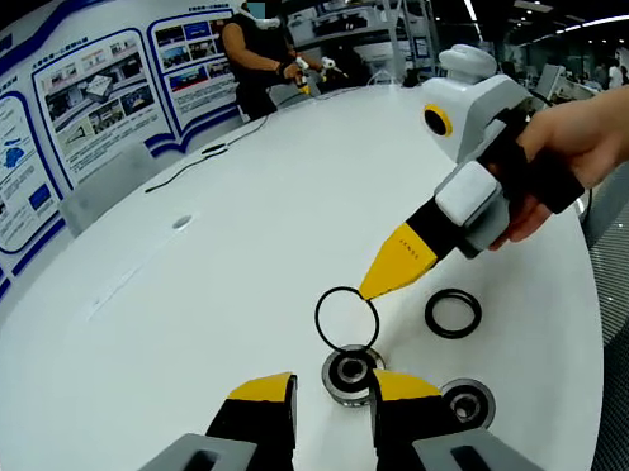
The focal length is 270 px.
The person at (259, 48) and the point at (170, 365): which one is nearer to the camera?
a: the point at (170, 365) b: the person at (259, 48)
a
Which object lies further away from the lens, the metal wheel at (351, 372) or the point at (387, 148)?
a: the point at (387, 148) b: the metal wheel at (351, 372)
a
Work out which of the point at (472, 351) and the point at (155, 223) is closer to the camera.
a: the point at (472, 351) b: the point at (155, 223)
a
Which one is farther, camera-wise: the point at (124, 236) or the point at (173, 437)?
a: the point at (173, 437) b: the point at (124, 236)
b
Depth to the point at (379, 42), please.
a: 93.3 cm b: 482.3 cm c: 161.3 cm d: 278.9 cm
d
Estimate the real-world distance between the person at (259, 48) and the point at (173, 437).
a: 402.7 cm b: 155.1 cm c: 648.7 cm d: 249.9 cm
b
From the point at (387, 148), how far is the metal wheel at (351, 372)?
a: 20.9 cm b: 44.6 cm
b
